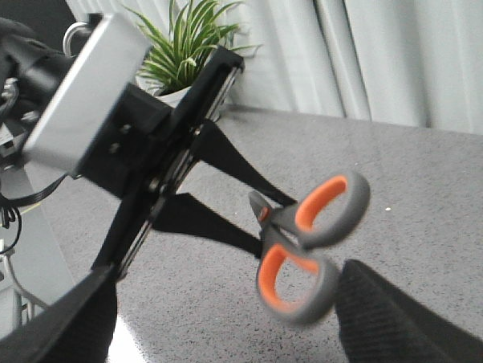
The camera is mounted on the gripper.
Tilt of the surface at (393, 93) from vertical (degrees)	2°
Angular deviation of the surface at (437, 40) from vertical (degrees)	1°
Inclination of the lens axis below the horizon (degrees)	27°
